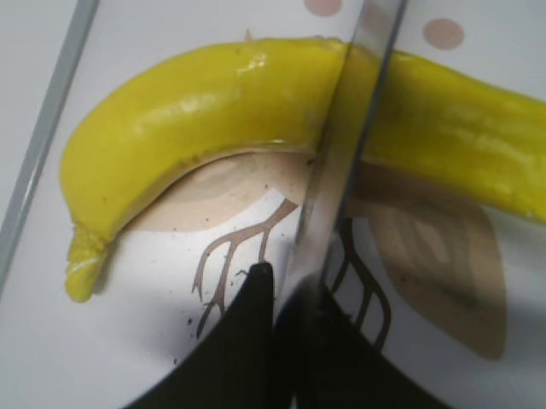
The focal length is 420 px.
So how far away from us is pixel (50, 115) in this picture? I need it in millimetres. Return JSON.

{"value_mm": 132}

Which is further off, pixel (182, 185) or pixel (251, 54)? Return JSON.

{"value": "pixel (182, 185)"}

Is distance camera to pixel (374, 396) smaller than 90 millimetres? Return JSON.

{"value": true}

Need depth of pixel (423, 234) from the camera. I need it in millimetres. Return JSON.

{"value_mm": 122}

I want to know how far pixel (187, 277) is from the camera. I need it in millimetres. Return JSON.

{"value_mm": 129}

